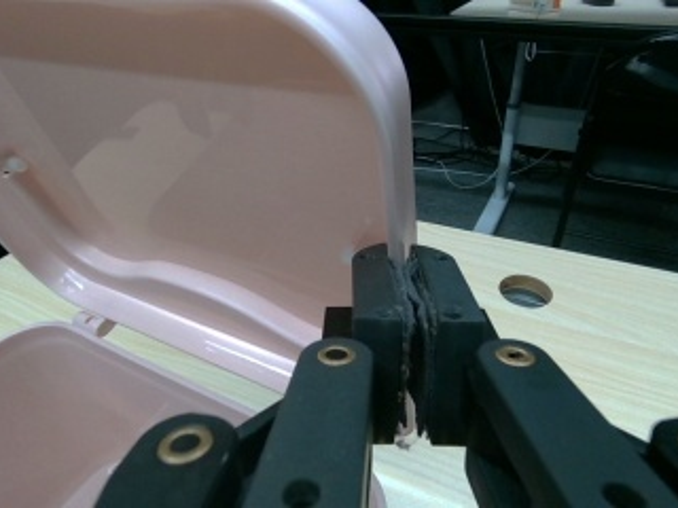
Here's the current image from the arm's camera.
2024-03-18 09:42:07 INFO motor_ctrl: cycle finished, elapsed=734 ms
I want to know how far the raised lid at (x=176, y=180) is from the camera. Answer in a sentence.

The picture puts the raised lid at (x=176, y=180) at a depth of 0.186 m.

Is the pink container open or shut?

It is open.

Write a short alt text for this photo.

A black robotic gripper pinches the edge of a pink plastic panel above a light wooden table.

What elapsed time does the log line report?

The log line reports an elapsed time of 734 ms.

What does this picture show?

It shows a black two-fingered gripper holding the rim of a pink plastic box's lid on a pale wooden desk, with a dark floor and another desk behind.

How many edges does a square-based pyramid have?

Eight edges

